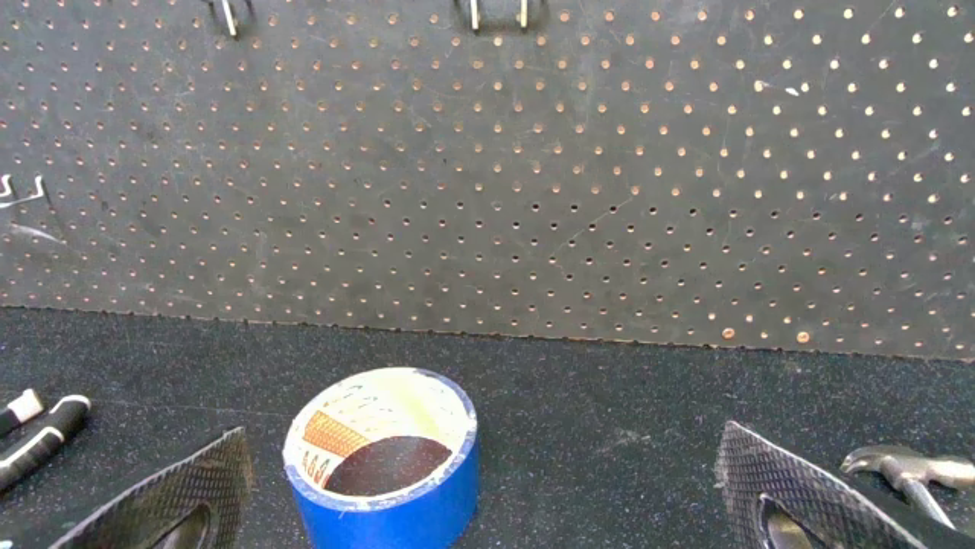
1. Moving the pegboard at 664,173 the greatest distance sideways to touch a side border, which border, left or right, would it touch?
Left.
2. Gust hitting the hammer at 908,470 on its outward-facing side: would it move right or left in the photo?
Left.
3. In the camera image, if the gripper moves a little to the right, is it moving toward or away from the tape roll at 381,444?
Away from.
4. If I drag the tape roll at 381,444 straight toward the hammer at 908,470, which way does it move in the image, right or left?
Right.
